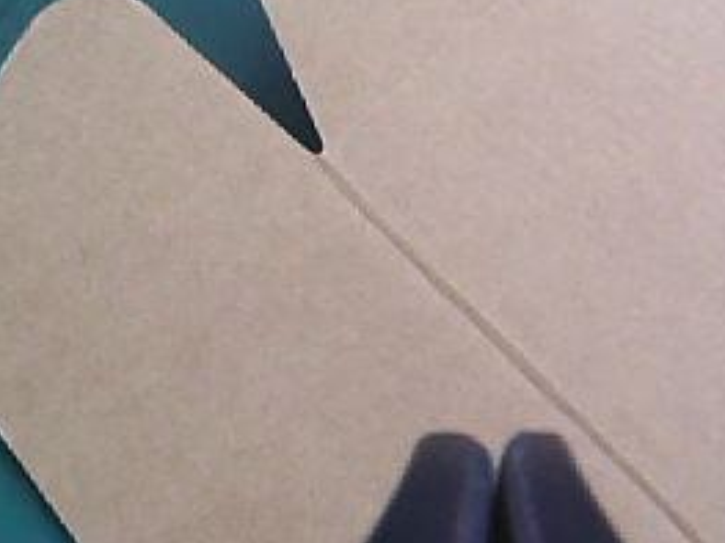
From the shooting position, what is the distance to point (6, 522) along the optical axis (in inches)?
12.45

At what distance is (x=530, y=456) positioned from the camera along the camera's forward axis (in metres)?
0.115

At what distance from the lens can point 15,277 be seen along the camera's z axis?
1.153 feet

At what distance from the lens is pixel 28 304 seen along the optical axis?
0.346 metres

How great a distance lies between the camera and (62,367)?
33.2 centimetres
